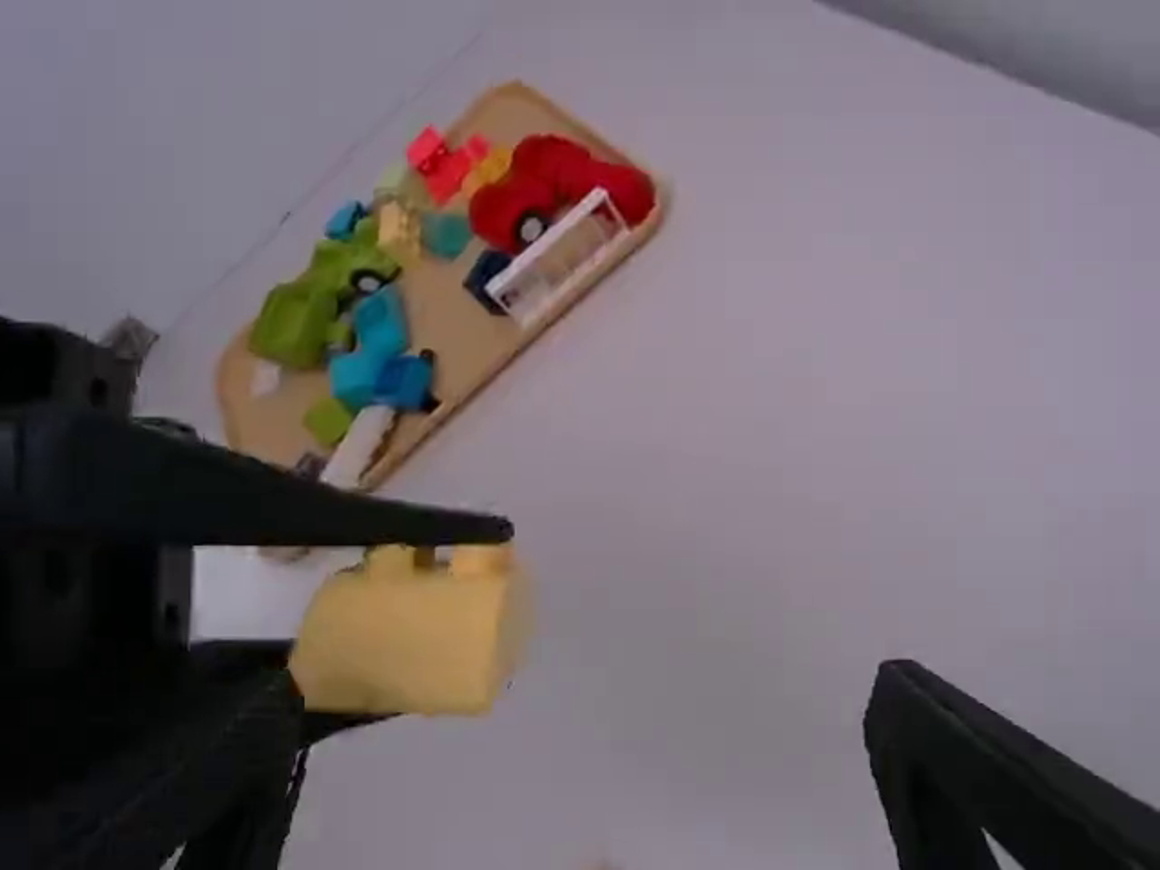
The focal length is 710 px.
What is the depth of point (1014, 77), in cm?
41.3
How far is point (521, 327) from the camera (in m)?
0.476
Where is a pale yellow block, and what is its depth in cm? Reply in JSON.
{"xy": [405, 633], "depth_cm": 10.8}
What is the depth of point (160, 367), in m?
0.730
